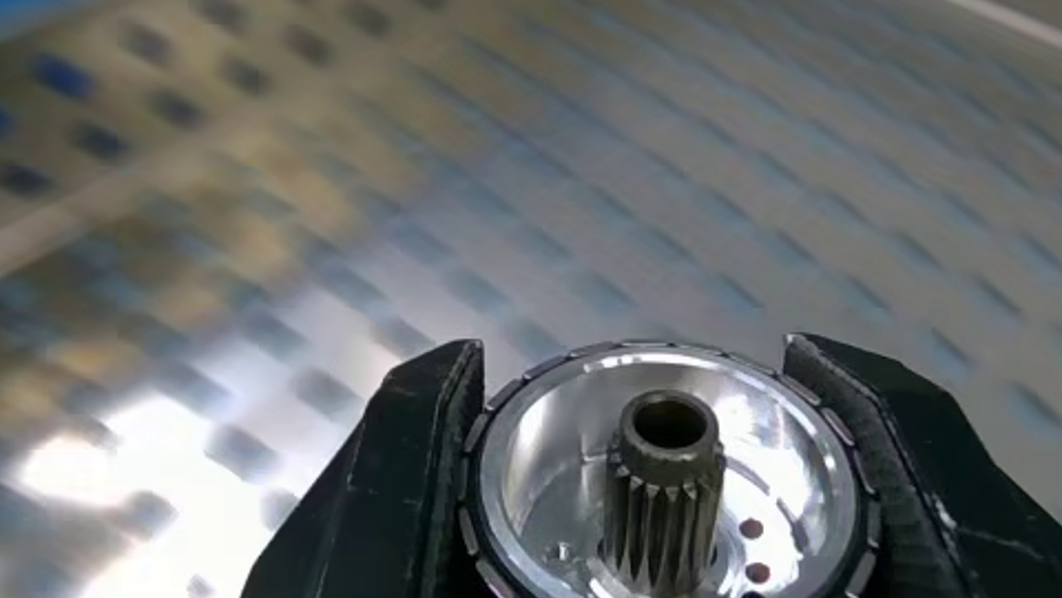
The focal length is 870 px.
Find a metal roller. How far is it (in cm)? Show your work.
Location: (667, 517)
Opposite edges: (476, 571), (870, 571)
Size in the image = 870 − 476 = 394 px
Actual size ≈ 3.1 cm
Distance = focal length × actual size / size in the image = 870 × 3.1 / 394 = 6.8 cm
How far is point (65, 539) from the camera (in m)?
0.124
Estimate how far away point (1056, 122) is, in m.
0.174
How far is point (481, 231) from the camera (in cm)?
16.3
